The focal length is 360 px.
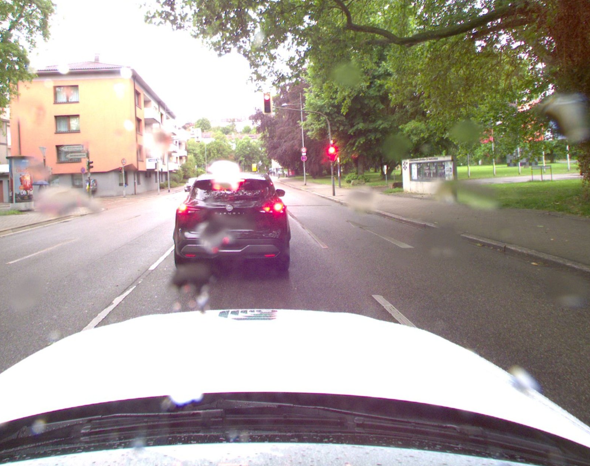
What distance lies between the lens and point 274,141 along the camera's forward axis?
186 feet

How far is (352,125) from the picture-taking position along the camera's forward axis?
3469cm

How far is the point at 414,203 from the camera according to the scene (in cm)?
1551

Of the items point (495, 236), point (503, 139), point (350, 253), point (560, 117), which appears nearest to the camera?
point (350, 253)

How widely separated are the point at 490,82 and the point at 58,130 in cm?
3417

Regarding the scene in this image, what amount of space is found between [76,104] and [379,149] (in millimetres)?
28398

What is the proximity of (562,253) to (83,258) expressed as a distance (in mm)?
8527

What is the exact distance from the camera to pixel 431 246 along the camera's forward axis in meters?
8.07

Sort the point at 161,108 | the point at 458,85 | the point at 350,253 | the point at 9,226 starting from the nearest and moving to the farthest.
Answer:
the point at 350,253
the point at 9,226
the point at 458,85
the point at 161,108

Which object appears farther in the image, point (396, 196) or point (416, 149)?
point (416, 149)

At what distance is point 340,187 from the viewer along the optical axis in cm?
3129

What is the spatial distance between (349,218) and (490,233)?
15.8 feet

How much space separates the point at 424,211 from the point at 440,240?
455 cm

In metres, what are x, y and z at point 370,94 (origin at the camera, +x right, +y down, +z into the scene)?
(6.39, -11.73, 30.77)

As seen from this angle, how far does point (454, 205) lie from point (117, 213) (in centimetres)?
1453

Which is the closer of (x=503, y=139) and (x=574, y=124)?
(x=574, y=124)

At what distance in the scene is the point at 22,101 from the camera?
2872 centimetres

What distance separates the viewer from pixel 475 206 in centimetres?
1322

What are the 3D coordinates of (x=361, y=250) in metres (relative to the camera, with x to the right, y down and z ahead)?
(1.25, 0.31, 7.52)

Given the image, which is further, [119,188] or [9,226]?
[119,188]

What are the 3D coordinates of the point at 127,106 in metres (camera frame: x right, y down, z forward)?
(-15.62, -11.56, 30.52)

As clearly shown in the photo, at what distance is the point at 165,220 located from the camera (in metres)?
12.5

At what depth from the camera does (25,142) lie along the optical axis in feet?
96.2
